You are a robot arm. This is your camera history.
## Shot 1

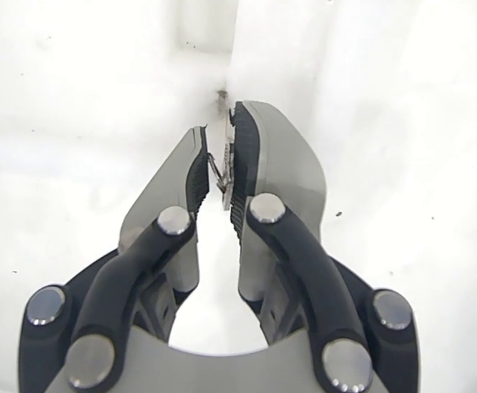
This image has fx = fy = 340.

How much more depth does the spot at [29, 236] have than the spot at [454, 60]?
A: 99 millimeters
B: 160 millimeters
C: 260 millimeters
A

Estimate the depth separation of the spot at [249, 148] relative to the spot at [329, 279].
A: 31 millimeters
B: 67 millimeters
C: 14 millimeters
A

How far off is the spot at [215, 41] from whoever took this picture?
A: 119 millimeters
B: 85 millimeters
A

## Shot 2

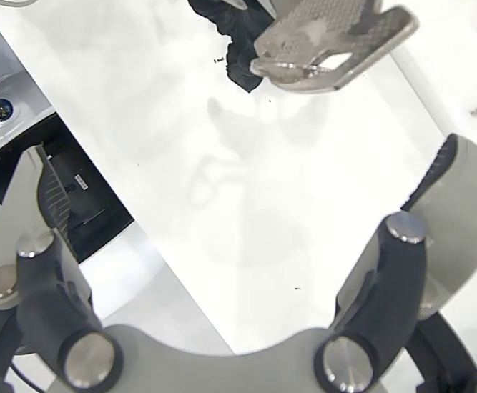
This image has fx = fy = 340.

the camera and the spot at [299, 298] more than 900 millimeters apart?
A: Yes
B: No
B

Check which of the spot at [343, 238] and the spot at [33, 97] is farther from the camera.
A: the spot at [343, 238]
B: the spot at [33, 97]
B

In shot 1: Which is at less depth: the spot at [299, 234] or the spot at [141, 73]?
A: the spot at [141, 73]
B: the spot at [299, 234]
B

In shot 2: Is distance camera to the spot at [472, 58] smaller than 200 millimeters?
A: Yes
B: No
B

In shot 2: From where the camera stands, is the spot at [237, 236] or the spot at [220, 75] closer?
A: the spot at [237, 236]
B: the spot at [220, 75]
B

